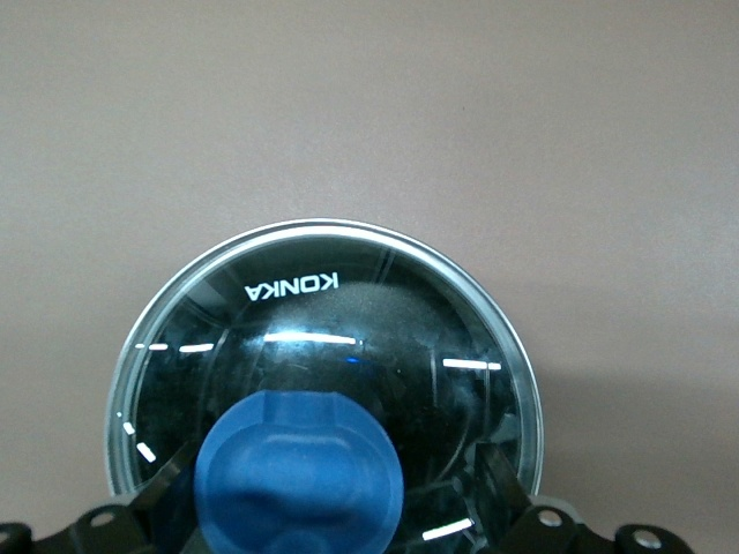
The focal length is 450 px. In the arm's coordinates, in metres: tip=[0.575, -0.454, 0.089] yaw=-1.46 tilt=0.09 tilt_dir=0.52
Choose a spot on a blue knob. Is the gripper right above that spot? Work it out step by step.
Blue knob: pixel (298, 473)
Spot straight below the gripper: (345, 451)
Error right in the picture ≈ -0.009 m
Error up in the picture ≈ 0.007 m (measured in the arm's xy plane; from this camera angle, the point appears below the landing spot)
Picture right, in the arm's axes = (cos(yaw), sin(yaw)) = (cos(-1.46), sin(-1.46)) = (0.111, -0.994)
Picture up, in the arm's axes = (-sin(yaw), cos(yaw)) = (0.994, 0.111)
Move = error right × picture right + error up × picture up = -0.009 × (0.111, -0.994) + 0.007 × (0.994, 0.111) = (0.006, 0.010) m
Goal = tip + move = (0.575, -0.454) + (0.006, 0.010) = (0.581, -0.444) m
Length of the move = √(0.006² + 0.010²) = 0.012 m
Lined up (within 0.02 m)? 0.012 < 0.02, so yes
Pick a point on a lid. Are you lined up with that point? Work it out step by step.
Lid: pixel (350, 308)
Spot straight below the gripper: (345, 451)
Error right in the picture ≈ 0.001 m
Error up in the picture ≈ 0.050 m
Picture right, in the arm's axes = (cos(yaw), sin(yaw)) = (cos(-1.46), sin(-1.46)) = (0.111, -0.994)
Picture up, in the arm's axes = (-sin(yaw), cos(yaw)) = (0.994, 0.111)
Move = error right × picture right + error up × picture up = 0.001 × (0.111, -0.994) + 0.050 × (0.994, 0.111) = (0.050, 0.005) m
Goal = tip + move = (0.575, -0.454) + (0.050, 0.005) = (0.625, -0.449) m
Length of the move = √(0.050² + 0.005²) = 0.050 m
Lined up (within 0.02 m)? 0.050 ≥ 0.02, so no
